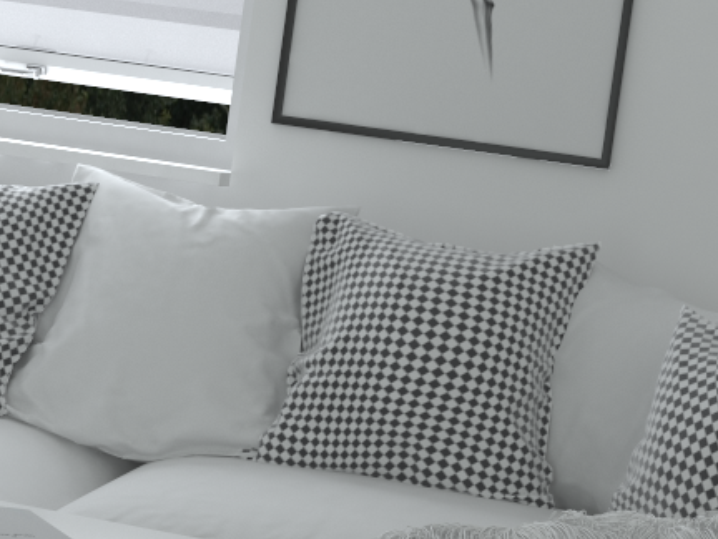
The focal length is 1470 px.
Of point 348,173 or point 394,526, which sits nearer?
point 394,526

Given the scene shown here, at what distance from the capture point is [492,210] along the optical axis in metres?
3.05

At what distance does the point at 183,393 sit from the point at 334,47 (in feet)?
2.94

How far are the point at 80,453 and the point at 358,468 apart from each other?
1.63ft

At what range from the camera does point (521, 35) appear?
3.01 m

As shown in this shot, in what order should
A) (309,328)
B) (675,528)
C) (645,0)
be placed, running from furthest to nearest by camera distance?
(645,0) → (309,328) → (675,528)

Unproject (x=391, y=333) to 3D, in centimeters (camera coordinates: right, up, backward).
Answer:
(6, -11, -253)

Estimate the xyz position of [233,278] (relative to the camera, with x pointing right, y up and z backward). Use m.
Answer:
(-0.23, -0.02, -2.67)

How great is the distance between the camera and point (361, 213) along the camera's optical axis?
3.11m

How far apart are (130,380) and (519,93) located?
3.31ft

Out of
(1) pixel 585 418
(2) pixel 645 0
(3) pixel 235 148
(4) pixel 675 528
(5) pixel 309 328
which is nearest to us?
(4) pixel 675 528

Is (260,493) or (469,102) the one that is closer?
(260,493)

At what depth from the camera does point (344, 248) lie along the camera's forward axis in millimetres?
2711

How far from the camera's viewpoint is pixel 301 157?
3137mm

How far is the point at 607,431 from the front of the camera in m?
2.49

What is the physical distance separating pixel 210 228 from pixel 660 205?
923 millimetres

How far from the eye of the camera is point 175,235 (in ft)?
8.97

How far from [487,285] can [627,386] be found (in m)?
0.30

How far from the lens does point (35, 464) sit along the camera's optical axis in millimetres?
2470

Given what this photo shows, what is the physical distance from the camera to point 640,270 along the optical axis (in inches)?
118

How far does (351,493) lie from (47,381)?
2.07ft

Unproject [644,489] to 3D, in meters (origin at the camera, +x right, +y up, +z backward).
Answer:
(0.44, -0.34, -2.25)
